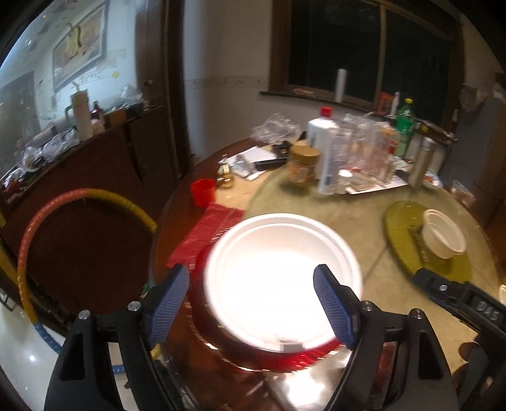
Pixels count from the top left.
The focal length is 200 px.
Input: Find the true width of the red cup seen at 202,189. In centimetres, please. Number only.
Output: 5.1
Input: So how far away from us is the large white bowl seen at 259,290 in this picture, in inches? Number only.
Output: 7.7
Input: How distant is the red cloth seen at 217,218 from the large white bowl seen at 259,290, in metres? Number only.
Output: 0.211
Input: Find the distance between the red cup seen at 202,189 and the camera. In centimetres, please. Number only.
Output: 43.2
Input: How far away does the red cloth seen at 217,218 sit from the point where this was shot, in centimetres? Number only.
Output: 37.9
